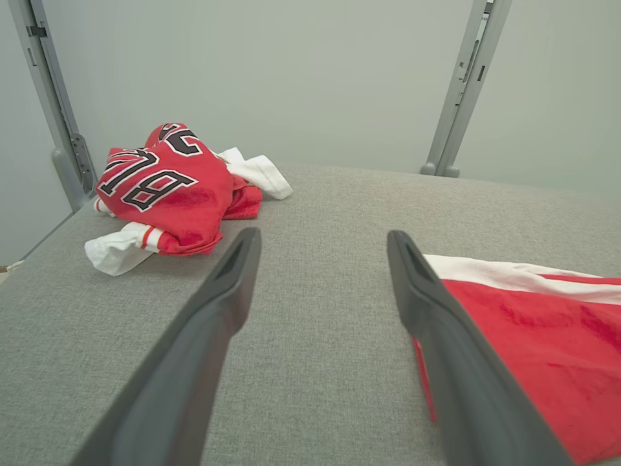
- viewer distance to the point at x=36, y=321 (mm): 251
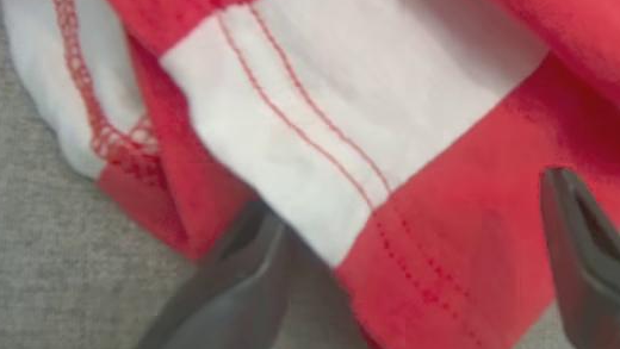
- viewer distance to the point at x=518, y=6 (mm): 95
